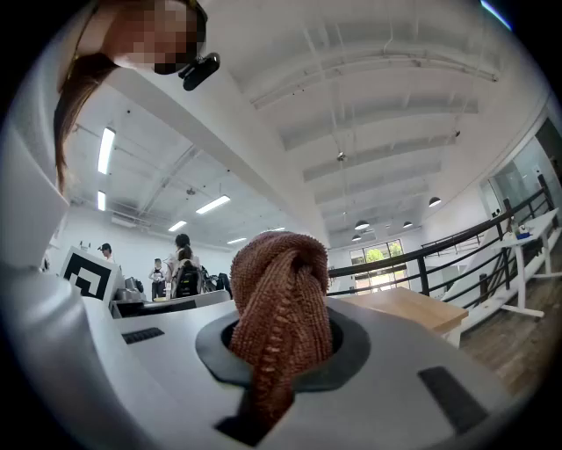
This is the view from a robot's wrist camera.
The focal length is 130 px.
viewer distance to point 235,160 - 1.3 metres
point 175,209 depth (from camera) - 4.5 metres
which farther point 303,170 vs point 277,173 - Point 303,170
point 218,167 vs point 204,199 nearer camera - Point 218,167
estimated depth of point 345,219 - 7.1 metres
